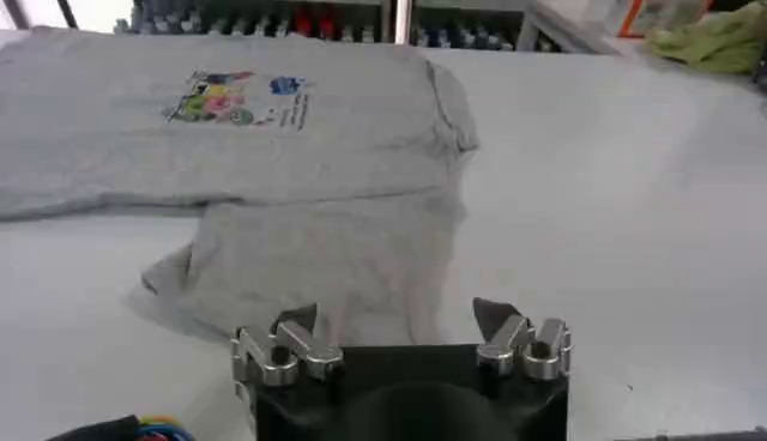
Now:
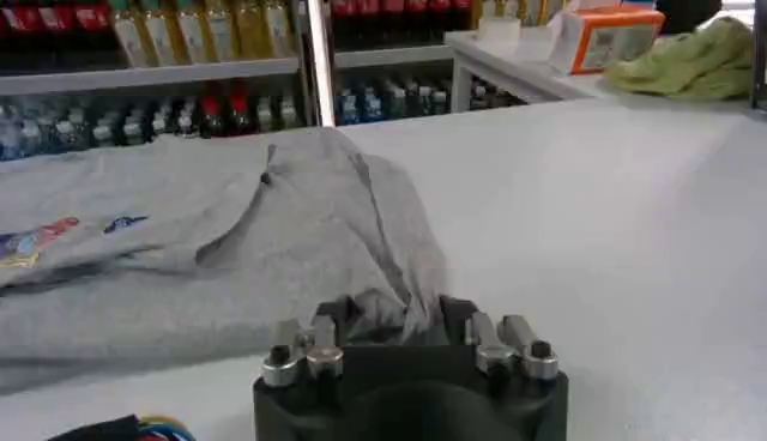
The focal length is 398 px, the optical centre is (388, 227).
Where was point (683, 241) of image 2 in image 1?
[627, 145]
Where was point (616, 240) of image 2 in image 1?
[583, 137]
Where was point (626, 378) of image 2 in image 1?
[551, 187]
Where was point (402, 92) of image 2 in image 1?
[472, 38]
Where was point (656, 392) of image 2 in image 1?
[564, 194]
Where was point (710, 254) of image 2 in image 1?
[639, 153]
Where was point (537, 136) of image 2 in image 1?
[562, 74]
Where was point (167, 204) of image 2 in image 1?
[303, 73]
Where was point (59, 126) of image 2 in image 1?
[182, 24]
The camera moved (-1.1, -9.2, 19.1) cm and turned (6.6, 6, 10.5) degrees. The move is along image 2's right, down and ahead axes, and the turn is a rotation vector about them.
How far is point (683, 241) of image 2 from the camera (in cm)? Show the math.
Match in image 1: (627, 145)
Lens distortion: small
With the camera's turn undone = (627, 145) rotated by (-6.6, -6, -10.5) degrees = (556, 159)
Parallax in x = 556 - 683 = -127 px
Pixels from centre = 556 - 388 = 168 px
Depth = (focal length * move right - pixels from centre * move ahead) / parallax = (398 * (-1.1) - 168 * 19.1) / (-127) = (-437.8 - 3208.8) / (-127) = -3646.6 / (-127) = 28.7 cm
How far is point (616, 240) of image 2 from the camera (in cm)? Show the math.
Match in image 1: (583, 137)
Lens distortion: small
With the camera's turn undone = (583, 137) rotated by (-6.6, -6, -10.5) degrees = (516, 159)
Parallax in x = 516 - 616 = -100 px
Pixels from centre = 516 - 388 = 128 px
Depth = (focal length * move right - pixels from centre * move ahead) / parallax = (398 * (-1.1) - 128 * 19.1) / (-100) = (-437.8 - 2444.8) / (-100) = -2882.6 / (-100) = 28.8 cm
